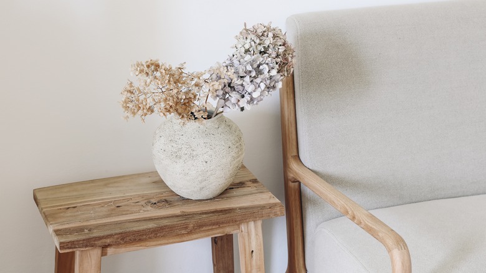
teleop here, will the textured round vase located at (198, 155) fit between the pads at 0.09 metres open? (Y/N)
N

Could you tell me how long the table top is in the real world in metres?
Roughly 0.50 metres

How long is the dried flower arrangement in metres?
Roughly 0.35 metres

